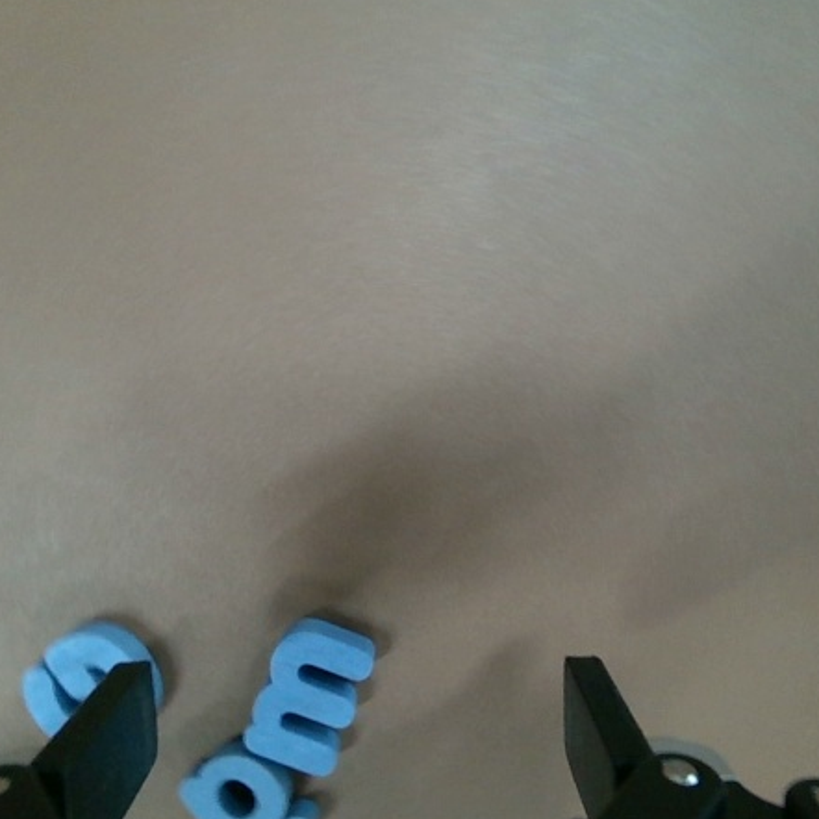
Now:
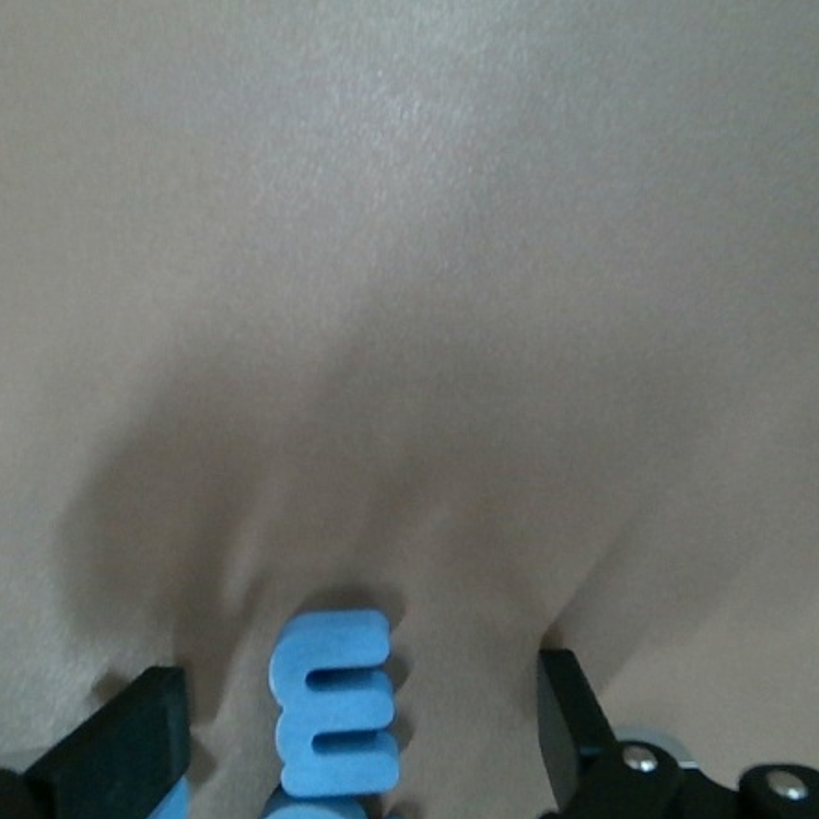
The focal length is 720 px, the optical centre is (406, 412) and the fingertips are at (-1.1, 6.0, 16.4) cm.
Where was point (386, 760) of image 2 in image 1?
[328, 753]
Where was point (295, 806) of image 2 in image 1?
[245, 758]
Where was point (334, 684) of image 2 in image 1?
[316, 681]
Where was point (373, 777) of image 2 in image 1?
[313, 761]
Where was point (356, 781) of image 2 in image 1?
[300, 759]
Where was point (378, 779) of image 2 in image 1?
[317, 764]
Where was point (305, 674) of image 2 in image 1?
[300, 664]
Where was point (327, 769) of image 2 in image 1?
[282, 741]
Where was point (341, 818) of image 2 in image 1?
[275, 782]
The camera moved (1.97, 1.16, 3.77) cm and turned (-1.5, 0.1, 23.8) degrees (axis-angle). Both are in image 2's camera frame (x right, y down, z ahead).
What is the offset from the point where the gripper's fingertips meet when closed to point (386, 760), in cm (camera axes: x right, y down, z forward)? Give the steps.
Match in image 1: (328, 753)
Lens distortion: small
Corrected for the turn = (328, 753) rotated by (1.5, -0.1, -23.8) degrees = (466, 733)
Shift in x = 466 - 386 = 80 px
Pixels from centre = 466 - 406 = 60 px
Depth = (focal length × move right - pixels from centre × move ahead) / shift = (720 × 1.97 - 60 × 3.77) / 80 = (1418.4 - 226.2) / 80 = 1192.2 / 80 = 14.9 cm
Right of the camera = (x - centre x) × depth / focal length = (386 - 406) × 14.9 / 720 = -0.4 cm
Down from the camera = (y - centre y) × depth / focal length = (760 - 412) × 14.9 / 720 = 7.2 cm
Offset = (right, down, depth) - fingertips = (-0.4, 7.2, 14.9) - (-1.1, 6.0, 16.4) = (0.7, 1.2, -1.5) cm
Between the fingers? maybe
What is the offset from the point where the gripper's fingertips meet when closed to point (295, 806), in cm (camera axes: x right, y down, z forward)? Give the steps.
Match in image 1: (245, 758)
Lens distortion: small
Corrected for the turn = (245, 758) rotated by (1.5, -0.1, -23.8) degrees = (393, 771)
Shift in x = 393 - 295 = 98 px
Pixels from centre = 393 - 406 = -13 px
Depth = (focal length × move right - pixels from centre × move ahead) / shift = (720 × 1.97 - (-13) × 3.77) / 98 = (1418.4 - (-49.01)) / 98 = 1467.41 / 98 = 15.0 cm
Right of the camera = (x - centre x) × depth / focal length = (295 - 406) × 15.0 / 720 = -2.3 cm
Down from the camera = (y - centre y) × depth / focal length = (806 - 412) × 15.0 / 720 = 8.2 cm
Offset = (right, down, depth) - fingertips = (-2.3, 8.2, 15.0) - (-1.1, 6.0, 16.4) = (-1.2, 2.2, -1.4) cm
Between the fingers? no
